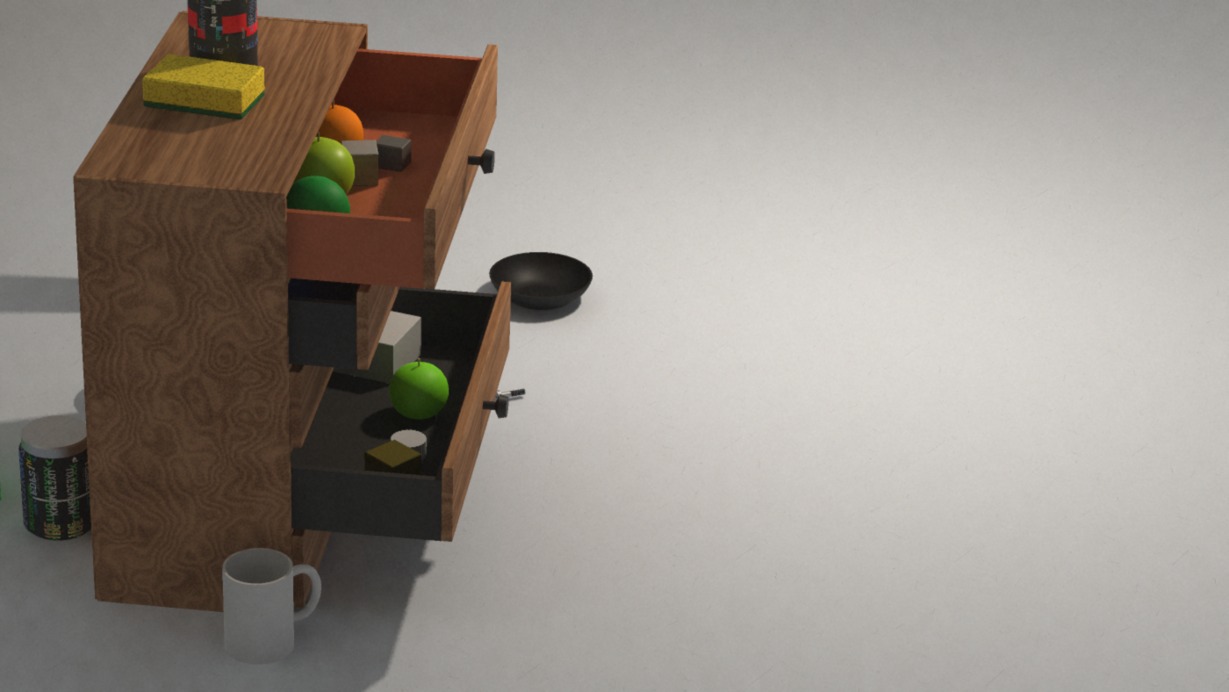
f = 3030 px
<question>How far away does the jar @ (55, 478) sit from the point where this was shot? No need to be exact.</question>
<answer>343 cm</answer>
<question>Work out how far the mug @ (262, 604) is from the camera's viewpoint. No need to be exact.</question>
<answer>324 cm</answer>
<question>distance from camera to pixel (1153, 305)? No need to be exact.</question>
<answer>412 cm</answer>
